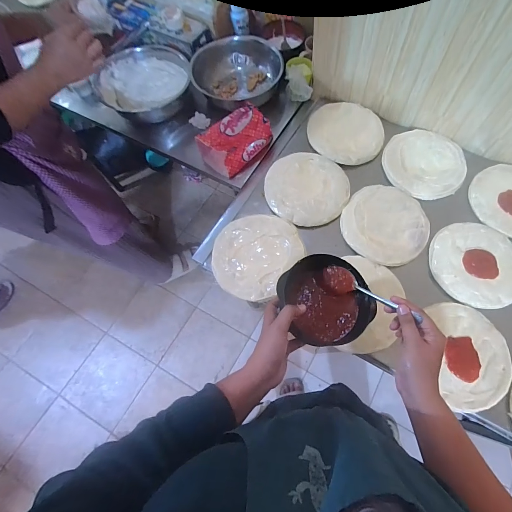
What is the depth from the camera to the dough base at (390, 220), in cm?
67.1
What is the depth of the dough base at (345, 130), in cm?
75.7
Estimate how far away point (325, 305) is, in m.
0.420
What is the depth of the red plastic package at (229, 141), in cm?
75.1
